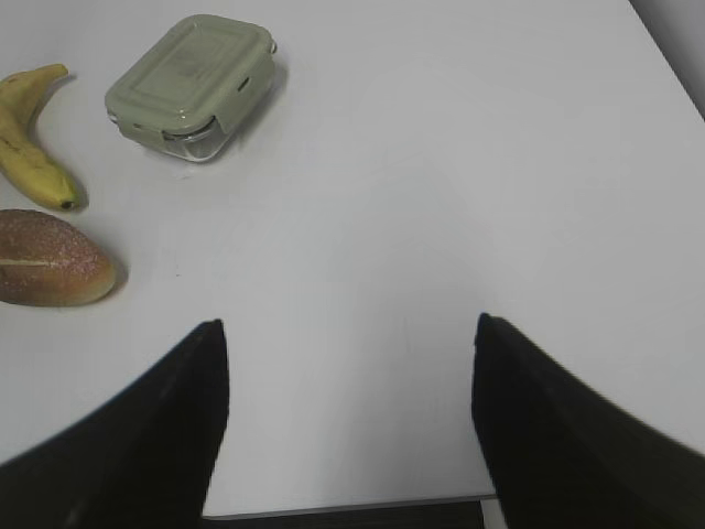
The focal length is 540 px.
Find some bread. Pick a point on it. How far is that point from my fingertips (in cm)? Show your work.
Where the fingertips would meet: at (350, 357), depth ≈ 12.1 cm
Bread: at (52, 267), depth ≈ 35.7 cm
Forward = object depth - fingertip depth = 35.7 - 12.1 = 23.6 cm
Right of the fingertips ≈ -19.7 cm
Down from the fingertips ≈ -1.0 cm
Straight-line distance = √(forward² + right² + down²) = √(23.6² + (-19.7)² + (-1.0)²) = 30.8 cm
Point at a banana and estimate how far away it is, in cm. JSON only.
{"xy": [28, 168], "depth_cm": 43.7}
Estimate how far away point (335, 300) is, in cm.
37.4
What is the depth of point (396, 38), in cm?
53.7
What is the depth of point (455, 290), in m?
0.368
